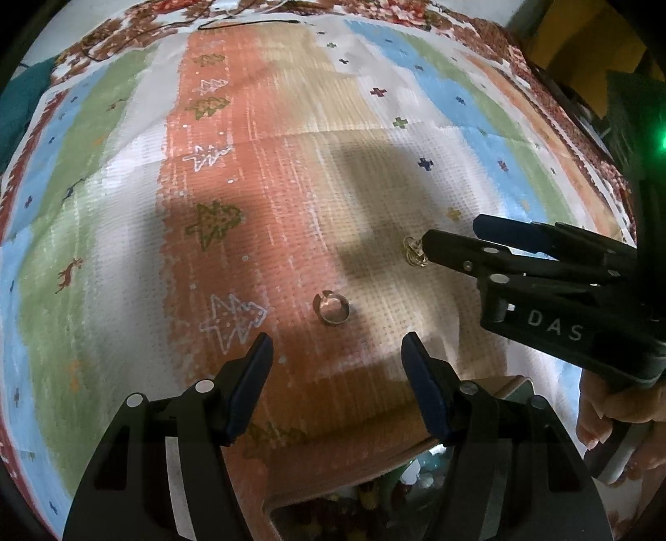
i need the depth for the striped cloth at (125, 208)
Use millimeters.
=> 145 millimeters
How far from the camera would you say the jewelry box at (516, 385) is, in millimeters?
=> 96 millimeters
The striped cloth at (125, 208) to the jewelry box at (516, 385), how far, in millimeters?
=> 283 millimeters
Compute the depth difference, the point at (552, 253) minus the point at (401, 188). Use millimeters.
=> -83 millimeters
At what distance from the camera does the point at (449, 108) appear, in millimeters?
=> 265 millimeters
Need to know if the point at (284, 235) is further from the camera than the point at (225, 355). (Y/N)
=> Y
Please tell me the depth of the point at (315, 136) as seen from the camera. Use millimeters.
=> 203 millimeters
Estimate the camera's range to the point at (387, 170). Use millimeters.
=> 207 millimeters
